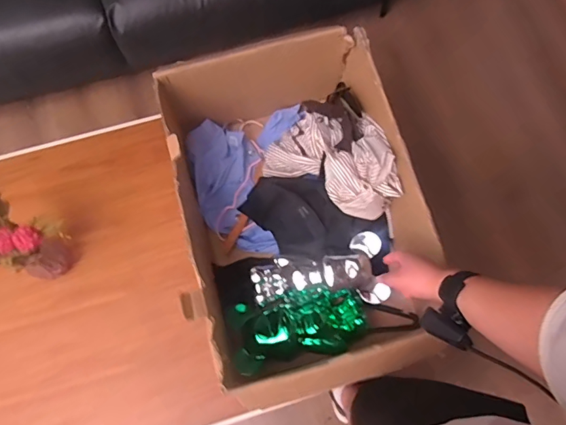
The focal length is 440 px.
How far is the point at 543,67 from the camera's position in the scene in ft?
5.77

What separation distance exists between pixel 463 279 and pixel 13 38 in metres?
1.39

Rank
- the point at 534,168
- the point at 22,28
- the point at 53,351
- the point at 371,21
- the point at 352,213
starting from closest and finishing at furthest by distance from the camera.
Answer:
1. the point at 352,213
2. the point at 53,351
3. the point at 22,28
4. the point at 534,168
5. the point at 371,21

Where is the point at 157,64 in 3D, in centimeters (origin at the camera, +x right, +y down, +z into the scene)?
(-49.6, -58.4, 178.5)

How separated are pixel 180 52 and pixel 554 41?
1.49 m

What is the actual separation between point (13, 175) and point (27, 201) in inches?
3.29

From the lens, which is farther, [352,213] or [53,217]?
[53,217]

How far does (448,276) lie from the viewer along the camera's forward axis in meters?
0.60

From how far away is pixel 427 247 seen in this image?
0.78 meters

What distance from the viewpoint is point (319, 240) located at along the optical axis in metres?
0.93

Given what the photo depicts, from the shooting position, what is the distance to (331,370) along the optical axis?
714mm

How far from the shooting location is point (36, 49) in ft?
4.47

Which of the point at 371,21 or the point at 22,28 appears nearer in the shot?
the point at 22,28

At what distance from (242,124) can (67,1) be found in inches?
31.34

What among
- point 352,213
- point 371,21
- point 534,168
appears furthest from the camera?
point 371,21

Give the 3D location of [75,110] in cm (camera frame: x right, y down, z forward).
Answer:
(-75.8, -37.2, 165.7)

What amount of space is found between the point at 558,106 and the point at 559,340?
161.9 centimetres

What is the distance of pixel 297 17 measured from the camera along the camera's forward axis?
1772 millimetres

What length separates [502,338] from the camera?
0.50 meters

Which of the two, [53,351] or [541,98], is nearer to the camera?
[53,351]

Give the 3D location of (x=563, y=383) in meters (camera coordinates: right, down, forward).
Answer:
(0.261, 0.159, 0.396)

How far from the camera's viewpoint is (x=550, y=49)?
5.793 ft

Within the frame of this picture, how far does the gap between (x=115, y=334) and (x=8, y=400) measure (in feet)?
0.80
